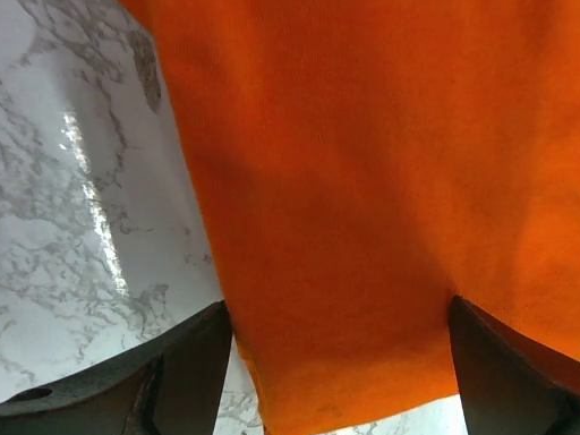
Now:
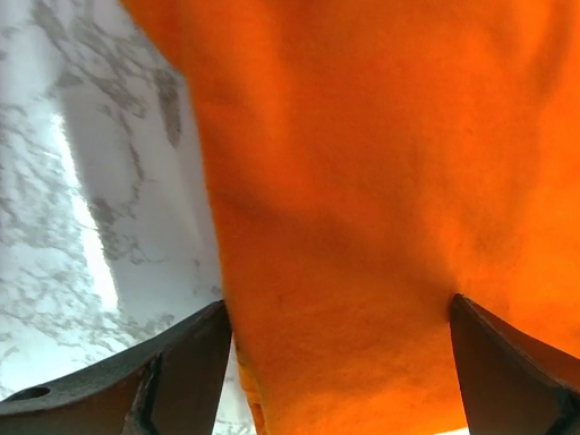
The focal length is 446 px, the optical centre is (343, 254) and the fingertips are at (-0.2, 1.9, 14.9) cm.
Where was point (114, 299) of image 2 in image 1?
[107, 270]
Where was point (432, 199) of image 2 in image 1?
[418, 156]
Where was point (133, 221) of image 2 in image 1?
[119, 190]
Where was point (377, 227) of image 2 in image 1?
[362, 185]
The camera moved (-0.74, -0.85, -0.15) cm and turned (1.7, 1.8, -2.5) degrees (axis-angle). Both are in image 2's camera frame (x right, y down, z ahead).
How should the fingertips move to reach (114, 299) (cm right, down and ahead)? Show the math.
Match in image 1: (107, 270)
Lens distortion: small
Corrected for the turn = (107, 270) rotated by (-1.7, -1.8, 2.5) degrees = (88, 273)
Shift in x = 88 − 114 = -26 px
Pixels from centre = 88 − 343 = -255 px
Depth = (focal length × move right − pixels from centre × move ahead) / shift = (446 × (-0.74) − (-255) × (-0.15)) / (-26) = (-330.04 − 38.25) / (-26) = -368.29 / (-26) = 14.2 cm
Right of the camera = (x − centre x) × depth / focal length = (114 − 343) × 14.2 / 446 = -7.3 cm
Down from the camera = (y − centre y) × depth / focal length = (299 − 254) × 14.2 / 446 = 1.4 cm
Offset = (right, down, depth) − fingertips = (-7.3, 1.4, 14.2) − (-0.2, 1.9, 14.9) = (-7.1, -0.5, -0.7) cm
Would closing now pinch that exact spot? no
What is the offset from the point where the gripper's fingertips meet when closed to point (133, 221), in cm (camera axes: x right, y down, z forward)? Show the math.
Match in image 1: (119, 190)
Lens distortion: small
Corrected for the turn = (119, 190) rotated by (-1.7, -1.8, 2.5) degrees = (105, 192)
Shift in y = 192 − 221 = -29 px
Pixels from centre = 192 − 254 = -62 px
Depth = (focal length × move down − pixels from centre × move ahead) / shift = (446 × (-0.85) − (-62) × (-0.15)) / (-29) = (-379.1 − 9.3) / (-29) = -388.4 / (-29) = 13.4 cm
Right of the camera = (x − centre x) × depth / focal length = (133 − 343) × 13.4 / 446 = -6.3 cm
Down from the camera = (y − centre y) × depth / focal length = (221 − 254) × 13.4 / 446 = -1.0 cm
Offset = (right, down, depth) − fingertips = (-6.3, -1.0, 13.4) − (-0.2, 1.9, 14.9) = (-6.1, -2.9, -1.5) cm
Would closing now pinch that exact spot? no
